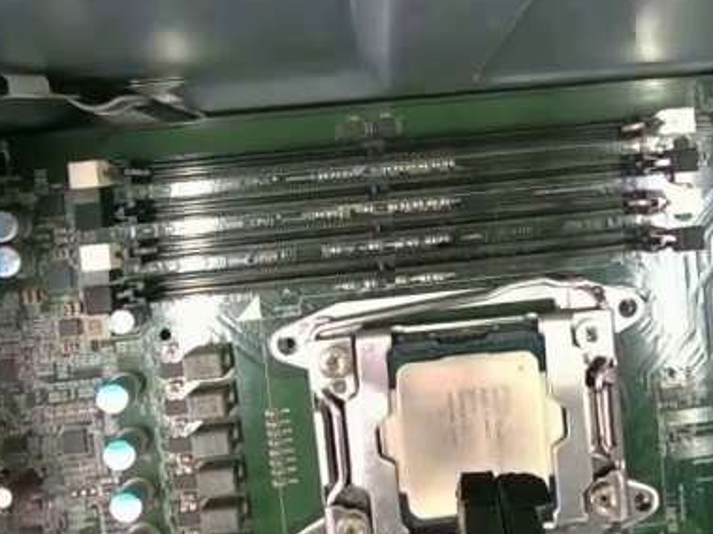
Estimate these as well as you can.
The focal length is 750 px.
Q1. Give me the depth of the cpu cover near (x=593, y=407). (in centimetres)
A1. 20.0 centimetres.

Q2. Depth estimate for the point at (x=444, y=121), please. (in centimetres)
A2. 19.8 centimetres.

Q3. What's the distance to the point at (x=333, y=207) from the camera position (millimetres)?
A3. 202 millimetres.

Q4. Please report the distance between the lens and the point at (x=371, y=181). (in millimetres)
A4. 200 millimetres.

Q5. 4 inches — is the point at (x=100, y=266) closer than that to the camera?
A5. No.

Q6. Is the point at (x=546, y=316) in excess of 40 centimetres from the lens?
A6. No.

